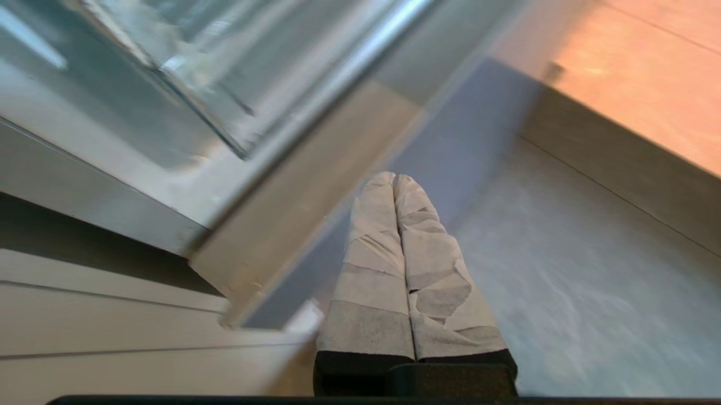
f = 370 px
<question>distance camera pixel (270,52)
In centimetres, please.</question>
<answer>Roughly 27.2 centimetres from the viewpoint.</answer>
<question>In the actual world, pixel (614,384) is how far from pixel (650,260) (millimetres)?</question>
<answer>Best guess: 337 millimetres.</answer>
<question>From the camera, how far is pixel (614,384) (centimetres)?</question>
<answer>Pixel (614,384) sits about 87.5 centimetres away.</answer>
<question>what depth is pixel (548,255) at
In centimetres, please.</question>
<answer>Roughly 100.5 centimetres from the viewpoint.</answer>
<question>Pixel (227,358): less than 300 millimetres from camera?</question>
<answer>Nope.</answer>
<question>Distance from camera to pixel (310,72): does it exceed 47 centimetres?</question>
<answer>Nope.</answer>
